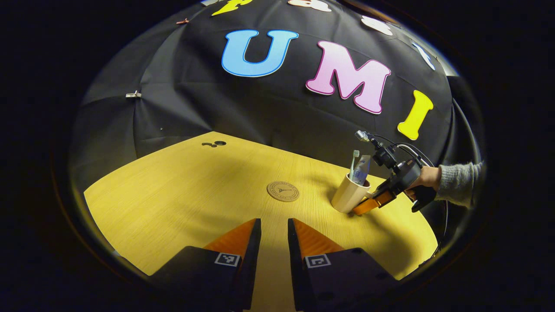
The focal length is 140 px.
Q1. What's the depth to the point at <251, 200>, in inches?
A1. About 11.9 in.

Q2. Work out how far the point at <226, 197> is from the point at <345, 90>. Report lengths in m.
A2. About 0.598 m.

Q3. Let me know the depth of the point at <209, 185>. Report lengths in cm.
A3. About 30.9 cm.

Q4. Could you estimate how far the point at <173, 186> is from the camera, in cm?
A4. About 25.6 cm.

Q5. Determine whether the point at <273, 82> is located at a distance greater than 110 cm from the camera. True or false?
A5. False.

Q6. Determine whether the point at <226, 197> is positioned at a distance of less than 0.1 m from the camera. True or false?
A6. False.

